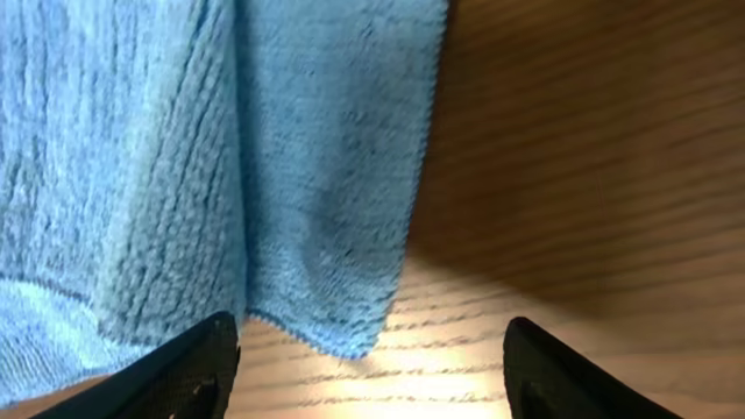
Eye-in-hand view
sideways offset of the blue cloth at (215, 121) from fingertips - Left 4.4 centimeters.
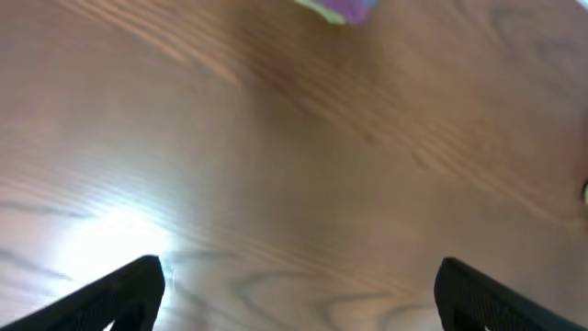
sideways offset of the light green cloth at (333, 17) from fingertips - Right 4.3 centimeters.
